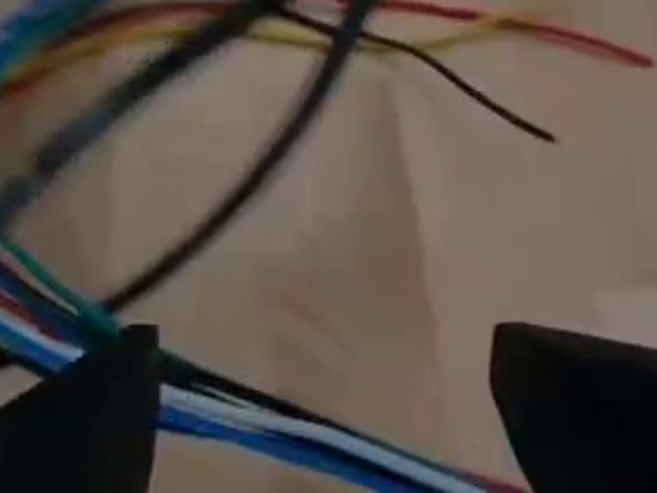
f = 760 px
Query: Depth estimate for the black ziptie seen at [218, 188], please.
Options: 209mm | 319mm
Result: 209mm
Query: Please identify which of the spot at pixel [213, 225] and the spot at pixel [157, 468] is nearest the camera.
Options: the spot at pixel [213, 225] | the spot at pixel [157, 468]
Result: the spot at pixel [157, 468]
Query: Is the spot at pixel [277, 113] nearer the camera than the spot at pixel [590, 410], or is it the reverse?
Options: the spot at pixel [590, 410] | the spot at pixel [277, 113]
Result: the spot at pixel [590, 410]
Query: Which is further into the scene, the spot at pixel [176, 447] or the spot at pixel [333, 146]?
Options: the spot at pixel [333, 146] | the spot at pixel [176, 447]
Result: the spot at pixel [333, 146]
